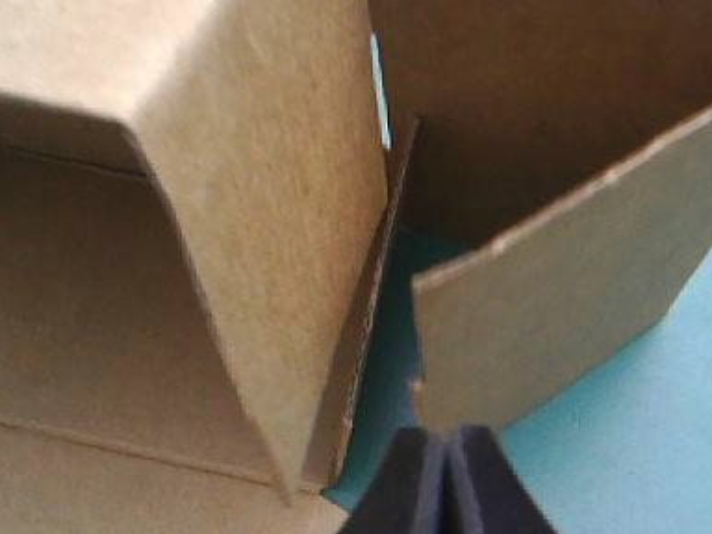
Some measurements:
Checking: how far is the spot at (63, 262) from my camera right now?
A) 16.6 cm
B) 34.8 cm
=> B
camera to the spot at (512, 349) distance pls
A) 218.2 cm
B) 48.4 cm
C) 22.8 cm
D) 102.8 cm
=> C
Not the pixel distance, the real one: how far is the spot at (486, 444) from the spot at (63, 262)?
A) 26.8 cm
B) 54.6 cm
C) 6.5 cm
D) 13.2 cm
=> A
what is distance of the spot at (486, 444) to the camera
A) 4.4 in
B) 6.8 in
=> A
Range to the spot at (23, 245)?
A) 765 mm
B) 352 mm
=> B
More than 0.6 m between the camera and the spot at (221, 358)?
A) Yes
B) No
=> B
